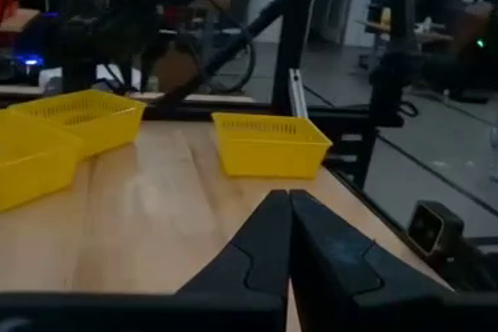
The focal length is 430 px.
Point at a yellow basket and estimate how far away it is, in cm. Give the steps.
Pixel: (273, 147)
Edge pixels: (217, 143), (326, 149)
Apparent size = sqrt((326 - 217)^2 + (149 - 143)^2) = 109 px
Physical size: about 14.9 cm
Distance from the camera = focal length * physical size / apparent size = 430 * 14.9 / 109 = 58.8 cm
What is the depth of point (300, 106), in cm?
76.9
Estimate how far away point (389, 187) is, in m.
2.52
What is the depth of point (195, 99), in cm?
81.9
